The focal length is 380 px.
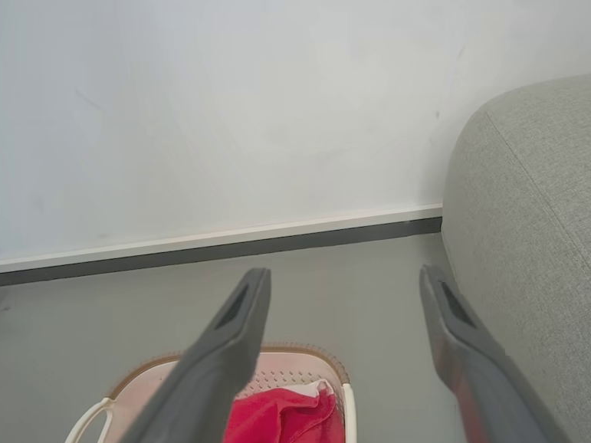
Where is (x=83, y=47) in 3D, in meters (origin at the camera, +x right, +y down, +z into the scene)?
(-0.304, -0.250, 0.627)

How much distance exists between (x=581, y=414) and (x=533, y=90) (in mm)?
383

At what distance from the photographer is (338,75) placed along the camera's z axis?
23.68 inches

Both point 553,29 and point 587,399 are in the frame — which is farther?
point 553,29

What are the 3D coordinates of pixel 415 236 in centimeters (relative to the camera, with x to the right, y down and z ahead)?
(24.7, 2.9, 75.5)

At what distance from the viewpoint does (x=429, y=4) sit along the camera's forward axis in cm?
53.1

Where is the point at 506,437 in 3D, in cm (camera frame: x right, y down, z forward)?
(3.7, 3.8, 5.7)

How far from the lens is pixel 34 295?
2.958 feet

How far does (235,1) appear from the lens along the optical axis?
566 mm

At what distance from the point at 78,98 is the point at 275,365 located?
1.720 feet

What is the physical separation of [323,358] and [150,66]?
0.500 m

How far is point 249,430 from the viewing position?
43.1 cm

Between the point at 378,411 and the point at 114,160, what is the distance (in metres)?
0.613

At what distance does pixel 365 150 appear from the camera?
0.664 metres

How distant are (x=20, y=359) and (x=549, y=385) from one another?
0.891m

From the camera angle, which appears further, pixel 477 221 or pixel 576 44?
pixel 576 44

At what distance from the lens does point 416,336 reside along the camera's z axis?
576mm

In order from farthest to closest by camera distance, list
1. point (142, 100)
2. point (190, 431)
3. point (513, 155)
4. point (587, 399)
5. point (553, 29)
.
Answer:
point (142, 100)
point (553, 29)
point (513, 155)
point (587, 399)
point (190, 431)

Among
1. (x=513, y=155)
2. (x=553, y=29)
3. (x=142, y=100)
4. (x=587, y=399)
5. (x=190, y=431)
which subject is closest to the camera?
(x=190, y=431)

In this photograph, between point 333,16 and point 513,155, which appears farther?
point 333,16

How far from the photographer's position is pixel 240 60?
60.9 centimetres

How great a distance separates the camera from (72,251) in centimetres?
86.9

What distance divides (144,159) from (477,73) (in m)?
0.573
